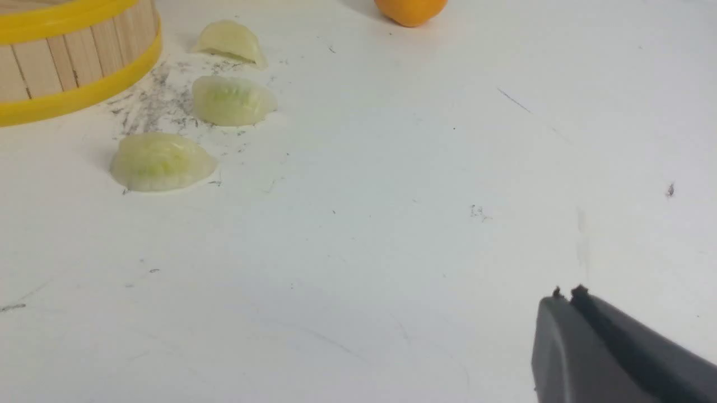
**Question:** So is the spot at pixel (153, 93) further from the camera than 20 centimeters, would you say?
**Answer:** Yes.

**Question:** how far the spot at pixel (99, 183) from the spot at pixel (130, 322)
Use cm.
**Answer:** 10.0 centimeters.

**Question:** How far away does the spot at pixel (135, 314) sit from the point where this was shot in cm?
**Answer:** 23.3 centimeters.

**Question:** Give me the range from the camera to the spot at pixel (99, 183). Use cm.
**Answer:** 28.9 centimeters.

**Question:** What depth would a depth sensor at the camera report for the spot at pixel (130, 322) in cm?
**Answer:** 22.9 centimeters.

